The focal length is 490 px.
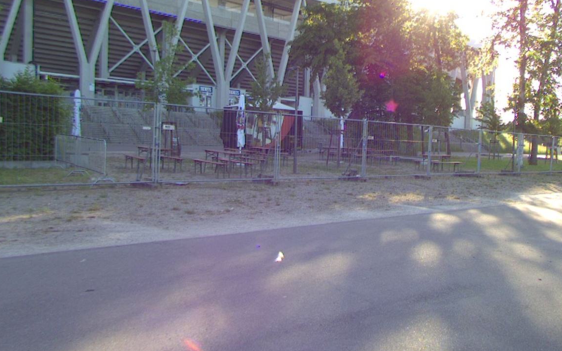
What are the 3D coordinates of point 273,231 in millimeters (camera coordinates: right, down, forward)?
(-99, 780, 7168)

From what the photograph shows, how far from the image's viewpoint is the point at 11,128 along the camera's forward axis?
599 inches

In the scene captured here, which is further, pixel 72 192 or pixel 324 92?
pixel 324 92

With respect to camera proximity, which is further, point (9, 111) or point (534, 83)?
point (534, 83)

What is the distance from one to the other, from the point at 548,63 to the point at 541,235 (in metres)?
30.3

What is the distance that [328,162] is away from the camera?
2455cm

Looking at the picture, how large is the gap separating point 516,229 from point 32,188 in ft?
32.4

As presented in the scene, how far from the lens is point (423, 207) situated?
404 inches

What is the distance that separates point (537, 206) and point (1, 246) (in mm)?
10726

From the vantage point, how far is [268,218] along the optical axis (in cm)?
831

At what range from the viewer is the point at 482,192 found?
1369 centimetres

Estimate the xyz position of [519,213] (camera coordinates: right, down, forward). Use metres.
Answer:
(4.99, 0.77, 9.89)

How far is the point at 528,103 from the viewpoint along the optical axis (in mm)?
29693

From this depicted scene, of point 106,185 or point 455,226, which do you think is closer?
point 455,226

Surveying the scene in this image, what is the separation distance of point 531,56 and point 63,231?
30.2 metres

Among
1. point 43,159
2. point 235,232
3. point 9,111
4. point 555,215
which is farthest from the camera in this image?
point 9,111

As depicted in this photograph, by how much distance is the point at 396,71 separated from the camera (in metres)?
32.8

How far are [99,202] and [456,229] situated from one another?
20.9 ft

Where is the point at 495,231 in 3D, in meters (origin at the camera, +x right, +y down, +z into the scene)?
(3.51, 0.88, 7.75)

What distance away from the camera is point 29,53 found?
182 feet

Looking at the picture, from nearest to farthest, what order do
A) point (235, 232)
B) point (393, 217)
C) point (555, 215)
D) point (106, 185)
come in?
point (235, 232) → point (393, 217) → point (555, 215) → point (106, 185)

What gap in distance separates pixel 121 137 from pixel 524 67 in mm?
32147

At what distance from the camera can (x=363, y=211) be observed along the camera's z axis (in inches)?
370
